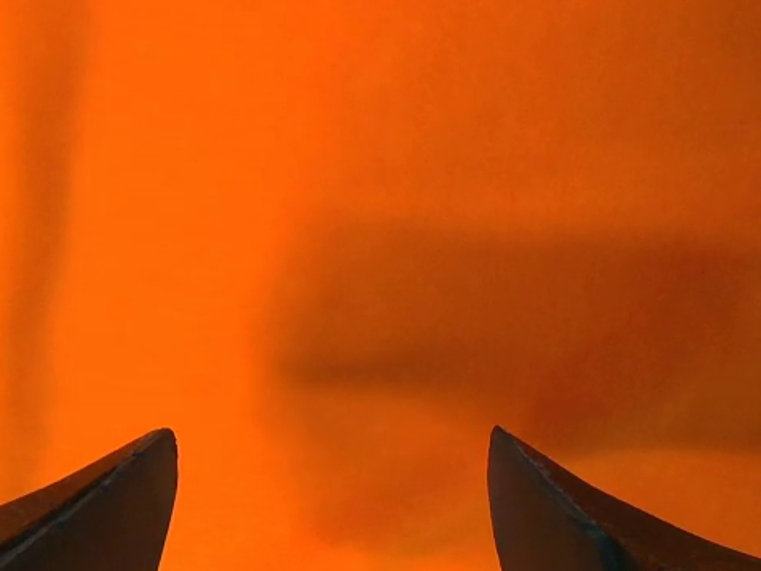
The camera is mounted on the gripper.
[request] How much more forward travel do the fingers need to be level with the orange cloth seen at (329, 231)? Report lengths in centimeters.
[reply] 4.2 centimetres
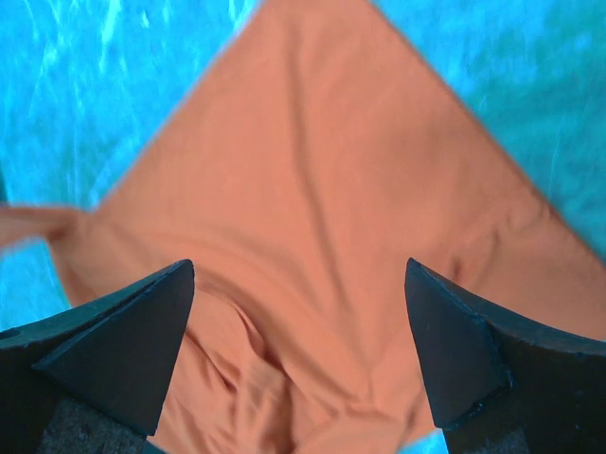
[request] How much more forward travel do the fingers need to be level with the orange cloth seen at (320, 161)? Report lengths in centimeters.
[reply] 14.1 centimetres
